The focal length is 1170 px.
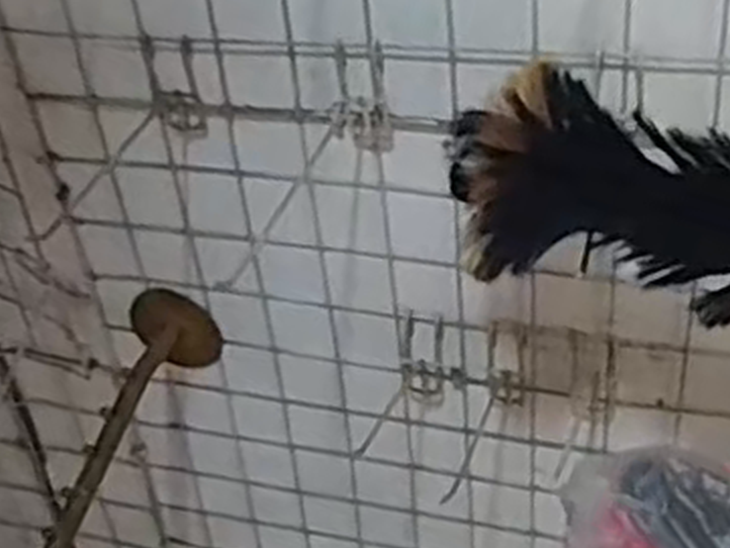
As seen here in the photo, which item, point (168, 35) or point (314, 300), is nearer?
point (168, 35)

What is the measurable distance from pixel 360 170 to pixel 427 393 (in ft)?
0.614

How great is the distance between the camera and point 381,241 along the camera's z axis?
2.618ft

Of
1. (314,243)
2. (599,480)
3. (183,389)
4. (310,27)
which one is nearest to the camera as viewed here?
(599,480)

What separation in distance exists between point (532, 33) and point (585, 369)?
0.803ft

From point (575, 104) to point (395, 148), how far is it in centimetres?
19.8

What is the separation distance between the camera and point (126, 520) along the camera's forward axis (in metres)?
1.085

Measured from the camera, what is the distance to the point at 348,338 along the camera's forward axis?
2.823 ft

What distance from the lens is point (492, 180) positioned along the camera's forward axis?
21.78 inches

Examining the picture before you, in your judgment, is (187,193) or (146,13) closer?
(146,13)

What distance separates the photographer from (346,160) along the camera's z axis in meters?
0.759

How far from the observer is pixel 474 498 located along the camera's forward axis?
921 millimetres

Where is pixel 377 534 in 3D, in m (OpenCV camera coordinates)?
(0.010, 0.225, 0.989)

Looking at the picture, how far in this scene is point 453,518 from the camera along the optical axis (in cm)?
94.0

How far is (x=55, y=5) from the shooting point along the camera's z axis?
0.760 metres

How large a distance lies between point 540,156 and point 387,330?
30.1cm

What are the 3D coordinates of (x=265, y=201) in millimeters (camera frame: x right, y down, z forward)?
(-68, -48, 804)

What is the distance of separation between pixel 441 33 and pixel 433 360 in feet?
0.821

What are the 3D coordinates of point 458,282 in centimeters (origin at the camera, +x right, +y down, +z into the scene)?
(6.3, 0.6, 79.8)

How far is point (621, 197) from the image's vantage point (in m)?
0.573

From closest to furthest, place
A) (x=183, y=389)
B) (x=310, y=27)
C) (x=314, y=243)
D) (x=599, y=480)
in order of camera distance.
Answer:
1. (x=599, y=480)
2. (x=310, y=27)
3. (x=314, y=243)
4. (x=183, y=389)

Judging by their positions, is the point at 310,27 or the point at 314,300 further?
the point at 314,300

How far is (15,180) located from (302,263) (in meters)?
0.210
